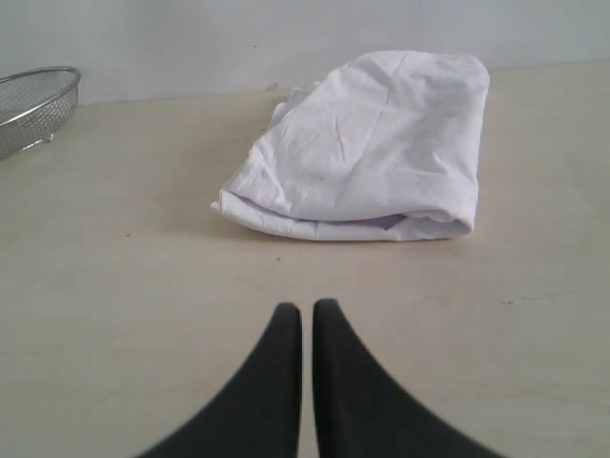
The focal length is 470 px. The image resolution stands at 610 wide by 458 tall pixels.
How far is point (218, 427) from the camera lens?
6.6 centimetres

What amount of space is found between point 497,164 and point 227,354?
305 millimetres

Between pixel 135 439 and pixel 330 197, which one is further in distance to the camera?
pixel 330 197

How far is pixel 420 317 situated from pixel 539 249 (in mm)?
111

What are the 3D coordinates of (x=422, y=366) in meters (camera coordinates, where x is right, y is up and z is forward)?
(0.074, -0.098, 0.294)

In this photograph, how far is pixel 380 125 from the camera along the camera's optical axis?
1.492 ft

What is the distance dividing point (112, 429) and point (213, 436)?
0.911ft

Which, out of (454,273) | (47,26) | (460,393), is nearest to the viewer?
(460,393)

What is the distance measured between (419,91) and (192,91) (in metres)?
0.388

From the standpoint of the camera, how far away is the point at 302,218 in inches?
16.47

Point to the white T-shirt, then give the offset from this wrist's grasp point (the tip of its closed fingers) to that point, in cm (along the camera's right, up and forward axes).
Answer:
[367, 154], offset (5.7, 8.5, 31.2)

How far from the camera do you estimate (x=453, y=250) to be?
1.215 ft

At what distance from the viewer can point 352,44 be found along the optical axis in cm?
63.2

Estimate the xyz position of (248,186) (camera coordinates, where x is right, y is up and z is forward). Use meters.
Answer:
(-0.052, 0.022, 0.438)

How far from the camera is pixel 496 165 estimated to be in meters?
0.451

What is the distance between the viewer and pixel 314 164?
1.434 feet

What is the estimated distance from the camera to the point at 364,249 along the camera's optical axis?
1.280 ft
